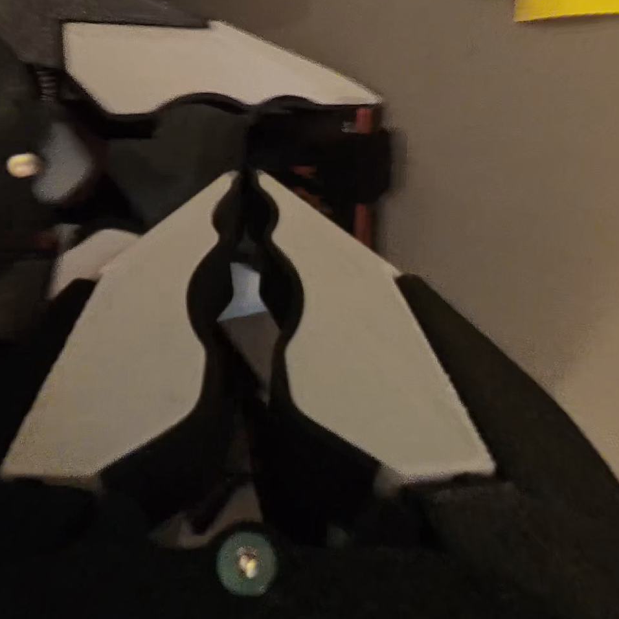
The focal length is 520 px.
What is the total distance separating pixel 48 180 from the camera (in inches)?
5.91

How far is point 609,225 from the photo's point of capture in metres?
0.16

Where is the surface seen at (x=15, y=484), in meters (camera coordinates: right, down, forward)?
(-0.036, 0.020, 0.063)

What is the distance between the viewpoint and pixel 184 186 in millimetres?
216

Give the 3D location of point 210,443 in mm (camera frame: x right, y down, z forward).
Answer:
(-15, 19, 79)

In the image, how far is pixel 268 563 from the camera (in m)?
0.06

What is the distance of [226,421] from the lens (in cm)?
20.5

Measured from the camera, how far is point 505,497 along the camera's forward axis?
6.8 centimetres

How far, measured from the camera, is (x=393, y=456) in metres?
0.07

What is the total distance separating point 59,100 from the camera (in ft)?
0.45

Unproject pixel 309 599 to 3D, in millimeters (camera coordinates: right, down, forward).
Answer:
(-1, 26, 54)

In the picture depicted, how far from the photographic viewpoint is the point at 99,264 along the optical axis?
0.14 metres
